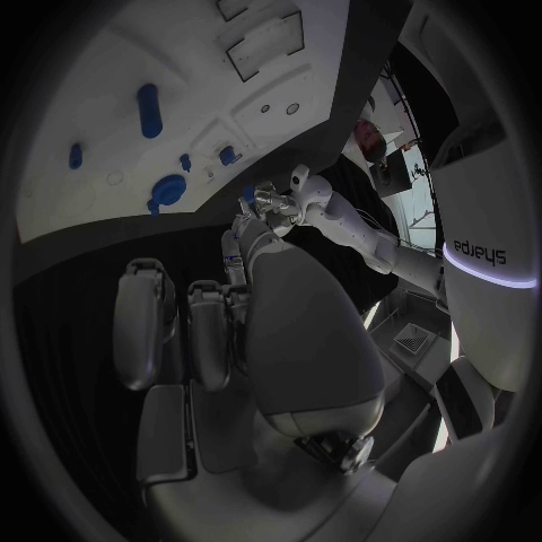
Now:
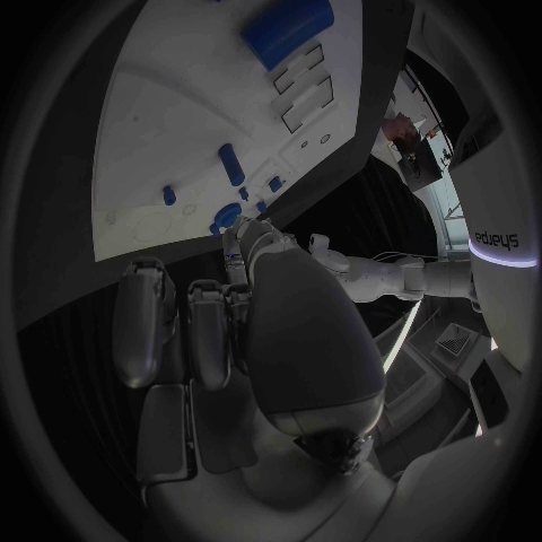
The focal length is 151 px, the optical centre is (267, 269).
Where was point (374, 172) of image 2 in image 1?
[344, 171]
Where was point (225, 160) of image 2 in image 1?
[141, 104]
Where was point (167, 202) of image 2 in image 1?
[72, 164]
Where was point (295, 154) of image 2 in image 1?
[253, 120]
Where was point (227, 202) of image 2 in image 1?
[166, 173]
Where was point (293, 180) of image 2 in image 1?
[252, 156]
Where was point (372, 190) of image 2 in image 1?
[340, 188]
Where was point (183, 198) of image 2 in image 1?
[99, 161]
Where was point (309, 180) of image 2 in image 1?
[273, 162]
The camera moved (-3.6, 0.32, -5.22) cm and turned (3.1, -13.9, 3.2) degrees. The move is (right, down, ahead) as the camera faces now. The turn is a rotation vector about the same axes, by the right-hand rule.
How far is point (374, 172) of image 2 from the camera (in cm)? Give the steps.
In image 1: (344, 171)
Lens distortion: too large to triangulate
Estimated depth ~ 105.7 cm
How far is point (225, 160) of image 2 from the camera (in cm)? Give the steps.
In image 1: (141, 104)
Lens distortion: too large to triangulate
Estimated depth ~ 14.2 cm
